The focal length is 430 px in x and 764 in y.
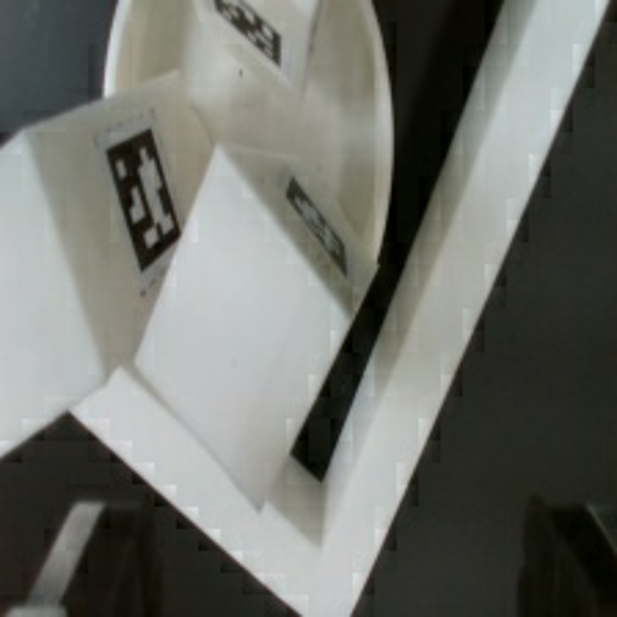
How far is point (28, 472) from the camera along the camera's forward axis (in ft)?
0.691

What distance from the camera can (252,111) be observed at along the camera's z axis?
0.171 meters

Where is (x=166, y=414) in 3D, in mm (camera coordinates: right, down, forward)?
(-57, 25, 171)

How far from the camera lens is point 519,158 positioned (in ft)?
0.491

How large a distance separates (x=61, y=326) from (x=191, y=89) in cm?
8.6

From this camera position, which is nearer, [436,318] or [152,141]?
[152,141]

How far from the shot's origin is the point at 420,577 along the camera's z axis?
21.5 centimetres

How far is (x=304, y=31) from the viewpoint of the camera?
0.312ft

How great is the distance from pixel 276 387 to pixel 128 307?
0.140ft

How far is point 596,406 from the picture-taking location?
19.8 cm

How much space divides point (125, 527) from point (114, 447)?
10.9 cm

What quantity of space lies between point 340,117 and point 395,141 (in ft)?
0.085

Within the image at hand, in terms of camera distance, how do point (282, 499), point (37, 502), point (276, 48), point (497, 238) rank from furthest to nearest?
point (37, 502)
point (282, 499)
point (497, 238)
point (276, 48)

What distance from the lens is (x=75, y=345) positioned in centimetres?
10.0

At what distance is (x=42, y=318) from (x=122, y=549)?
0.150 feet

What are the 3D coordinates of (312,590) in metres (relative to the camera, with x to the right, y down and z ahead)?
(0.000, 0.068, 0.183)

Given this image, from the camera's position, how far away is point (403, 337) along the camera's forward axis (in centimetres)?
16.5

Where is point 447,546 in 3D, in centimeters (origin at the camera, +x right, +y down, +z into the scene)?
(6.5, 6.6, 21.2)

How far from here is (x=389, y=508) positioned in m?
0.175

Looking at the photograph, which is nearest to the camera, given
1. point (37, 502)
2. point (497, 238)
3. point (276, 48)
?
point (276, 48)

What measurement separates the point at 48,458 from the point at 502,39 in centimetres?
22.4

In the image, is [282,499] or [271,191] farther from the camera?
[282,499]
